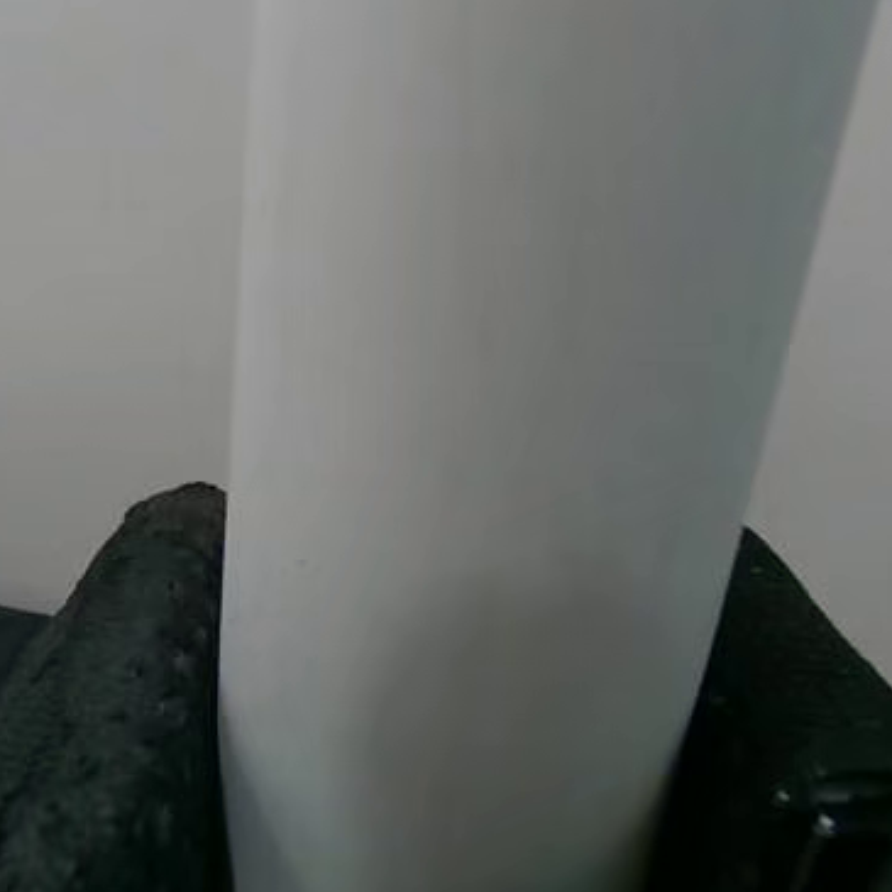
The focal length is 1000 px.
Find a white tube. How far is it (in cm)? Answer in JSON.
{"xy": [555, 62], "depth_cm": 5.3}
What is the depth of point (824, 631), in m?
0.067
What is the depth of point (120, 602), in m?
0.068
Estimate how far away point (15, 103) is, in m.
0.472
